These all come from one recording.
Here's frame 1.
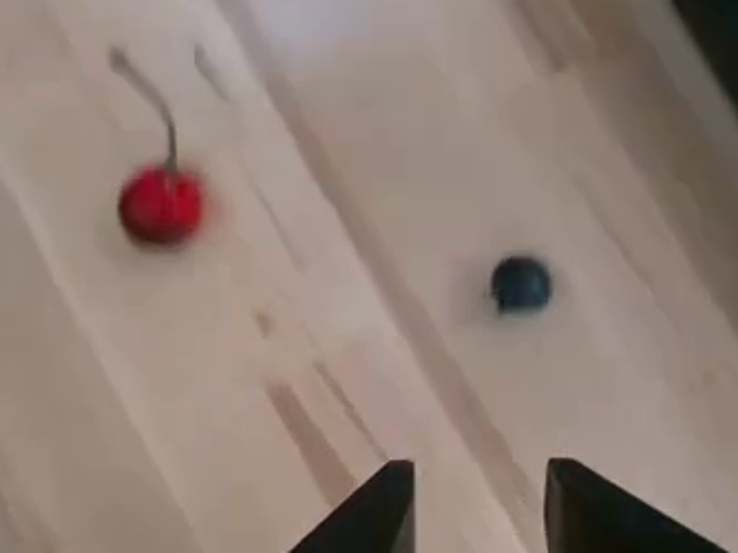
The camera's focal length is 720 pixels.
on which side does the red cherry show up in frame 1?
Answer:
Left.
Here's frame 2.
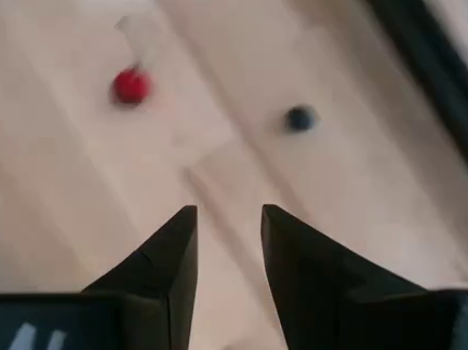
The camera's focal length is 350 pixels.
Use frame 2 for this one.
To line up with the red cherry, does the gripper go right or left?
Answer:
Left.
